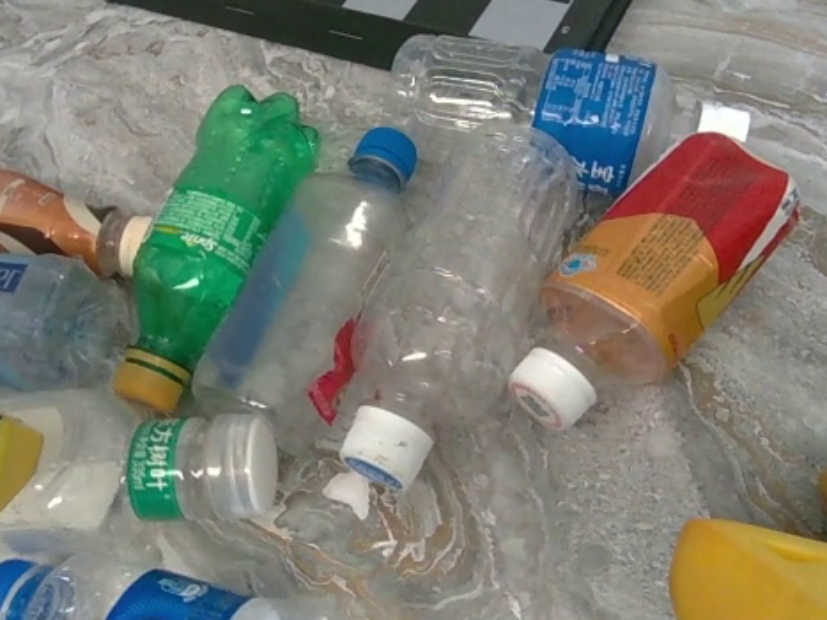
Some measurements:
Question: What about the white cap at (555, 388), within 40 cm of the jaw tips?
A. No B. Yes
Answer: B. Yes

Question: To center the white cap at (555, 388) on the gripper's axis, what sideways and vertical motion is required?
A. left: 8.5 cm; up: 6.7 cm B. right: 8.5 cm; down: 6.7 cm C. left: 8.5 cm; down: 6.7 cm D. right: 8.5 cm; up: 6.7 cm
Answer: B. right: 8.5 cm; down: 6.7 cm

